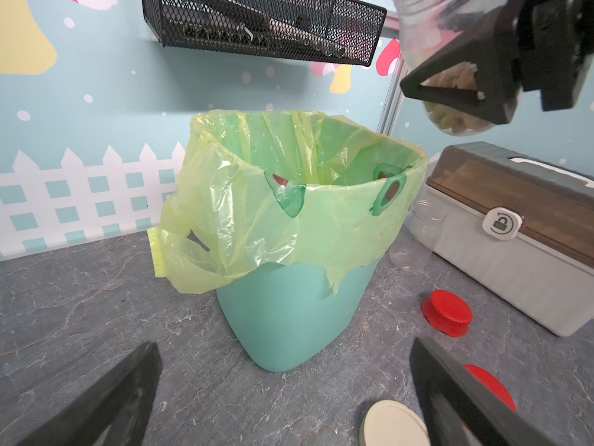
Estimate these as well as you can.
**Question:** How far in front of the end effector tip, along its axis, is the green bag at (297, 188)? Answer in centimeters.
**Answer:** Roughly 9 cm.

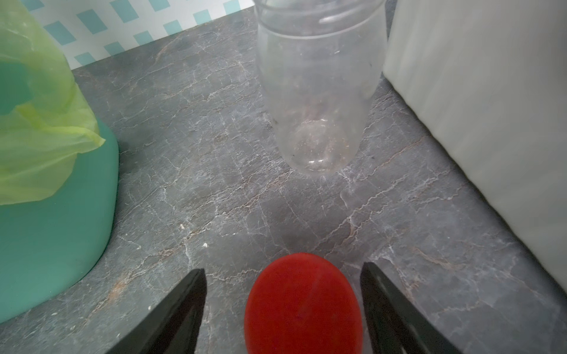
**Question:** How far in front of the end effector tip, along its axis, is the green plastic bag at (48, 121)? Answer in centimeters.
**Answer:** Roughly 7 cm.

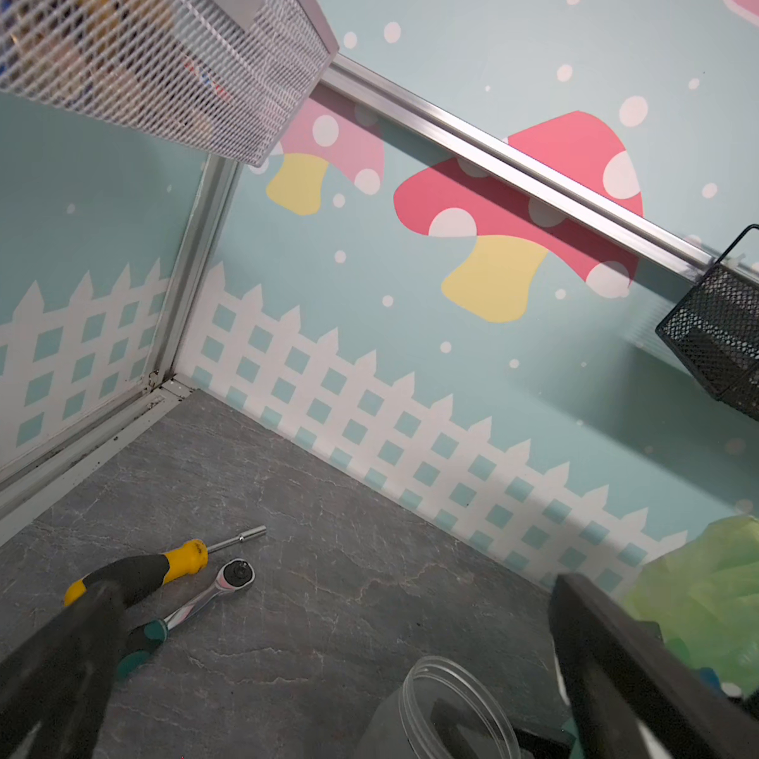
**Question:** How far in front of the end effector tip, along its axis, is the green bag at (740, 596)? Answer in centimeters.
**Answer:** Roughly 11 cm.

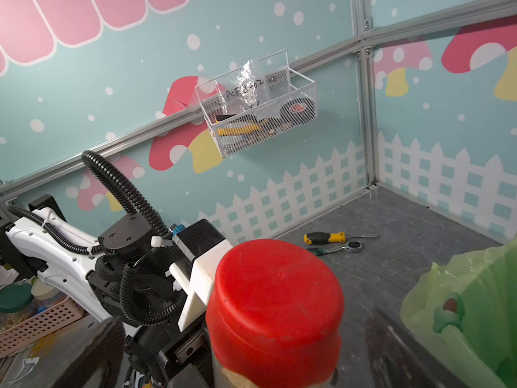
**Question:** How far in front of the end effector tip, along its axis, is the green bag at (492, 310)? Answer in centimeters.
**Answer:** Roughly 9 cm.

